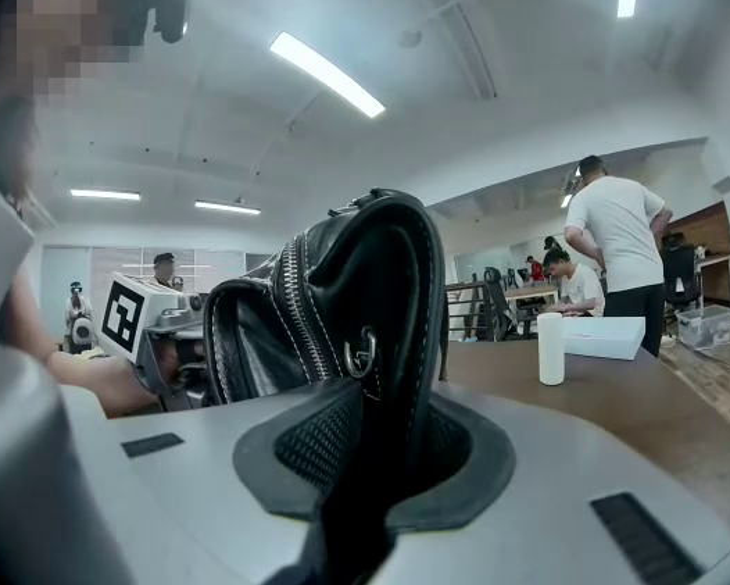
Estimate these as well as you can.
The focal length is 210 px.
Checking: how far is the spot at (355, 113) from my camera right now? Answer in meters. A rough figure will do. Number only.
2.45
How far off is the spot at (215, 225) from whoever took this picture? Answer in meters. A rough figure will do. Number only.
4.13
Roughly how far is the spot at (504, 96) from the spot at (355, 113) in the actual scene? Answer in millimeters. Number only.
2130
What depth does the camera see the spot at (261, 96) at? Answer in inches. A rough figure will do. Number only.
77
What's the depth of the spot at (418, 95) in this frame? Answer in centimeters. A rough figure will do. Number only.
206
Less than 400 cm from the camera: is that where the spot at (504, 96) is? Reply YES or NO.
YES
